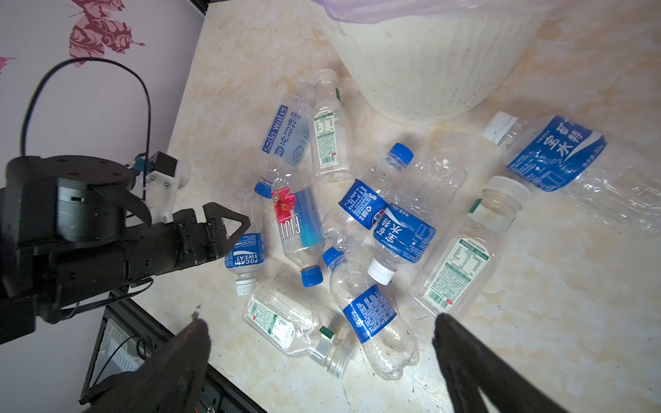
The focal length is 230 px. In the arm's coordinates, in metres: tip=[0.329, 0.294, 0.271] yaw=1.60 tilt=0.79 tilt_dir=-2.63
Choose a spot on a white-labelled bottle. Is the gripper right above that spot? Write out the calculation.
White-labelled bottle: at (458, 270)
Going straight down, the gripper lands at: (391, 274)
Offset right in the image ≈ 0.070 m
Offset up in the image ≈ 0.008 m
Image right, in the arm's axes = (cos(yaw), sin(yaw)) = (cos(1.60), sin(1.60)) = (-0.029, 1.000)
Image up, in the arm's axes = (-sin(yaw), cos(yaw)) = (-1.000, -0.029)
Move = offset right * image right + offset up * image up = 0.070 * (-0.029, 1.000) + 0.008 * (-1.000, -0.029) = (-0.010, 0.070) m
Target = tip + move = (0.329, 0.294) + (-0.010, 0.070) = (0.319, 0.364) m
Length of the move = sqrt((-0.010)^2 + 0.070^2) = 0.071 m
Lined up (within 0.02 m)? 0.071 >= 0.02, so no
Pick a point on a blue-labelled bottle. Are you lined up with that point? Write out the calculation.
Blue-labelled bottle: at (405, 231)
Going straight down, the gripper lands at: (391, 274)
Offset right in the image ≈ 0.021 m
Offset up in the image ≈ 0.047 m
Image right, in the arm's axes = (cos(yaw), sin(yaw)) = (cos(1.60), sin(1.60)) = (-0.029, 1.000)
Image up, in the arm's axes = (-sin(yaw), cos(yaw)) = (-1.000, -0.029)
Move = offset right * image right + offset up * image up = 0.021 * (-0.029, 1.000) + 0.047 * (-1.000, -0.029) = (-0.048, 0.020) m
Target = tip + move = (0.329, 0.294) + (-0.048, 0.020) = (0.281, 0.314) m
Length of the move = sqrt((-0.048)^2 + 0.020^2) = 0.052 m
Lined up (within 0.02 m)? 0.052 >= 0.02, so no
